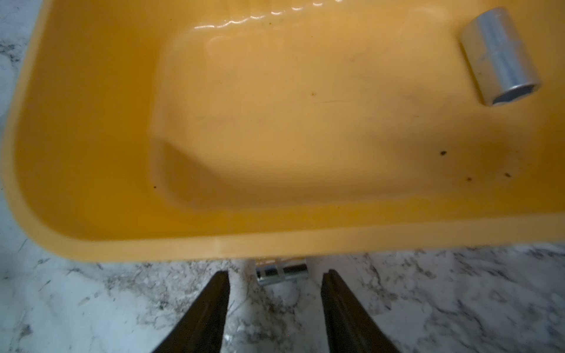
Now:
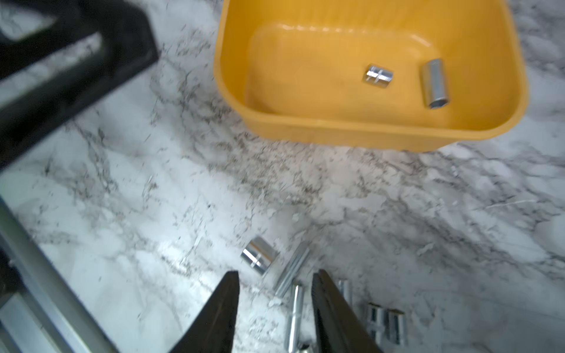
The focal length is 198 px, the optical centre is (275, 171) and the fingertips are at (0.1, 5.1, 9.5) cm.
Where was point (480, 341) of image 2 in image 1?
out of view
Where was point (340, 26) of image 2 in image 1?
[297, 2]
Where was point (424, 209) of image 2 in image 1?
[522, 324]
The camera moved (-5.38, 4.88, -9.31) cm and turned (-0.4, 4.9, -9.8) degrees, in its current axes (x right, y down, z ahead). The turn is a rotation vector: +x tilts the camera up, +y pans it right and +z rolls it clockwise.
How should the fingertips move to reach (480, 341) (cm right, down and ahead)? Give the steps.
Same point in image 1: out of view, so can't triangulate
Depth by eye: about 16.8 cm
Right of the camera: about 17.4 cm
Down from the camera: about 13.5 cm
From the fingertips = (right, down, depth) - fingertips = (17.4, 13.5, 16.8) - (0.1, 5.1, 9.5) = (17.3, 8.4, 7.3) cm
Is that point where the fingertips would close? no
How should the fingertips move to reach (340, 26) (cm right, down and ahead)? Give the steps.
Same point in image 1: (297, 2)
Lens distortion: small
Without the rotation = (297, 2) rotated by (0.4, -4.9, 9.8) degrees = (308, 6)
Shift in x = 308 - 340 = -32 px
Pixels from centre = 308 - 275 = 33 px
Depth = (focal length * move right - pixels from centre * move ahead) / shift = (198 * (-5.38) - 33 * (-9.31)) / (-32) = (-1065.24 - (-307.23)) / (-32) = -758.01 / (-32) = 23.7 cm
Right of the camera: about 7.9 cm
Down from the camera: about -16.2 cm
From the fingertips = (right, down, depth) - fingertips = (7.9, -16.2, 23.7) - (0.1, 5.1, 9.5) = (7.8, -21.3, 14.2) cm
Is that point where the fingertips would close? no
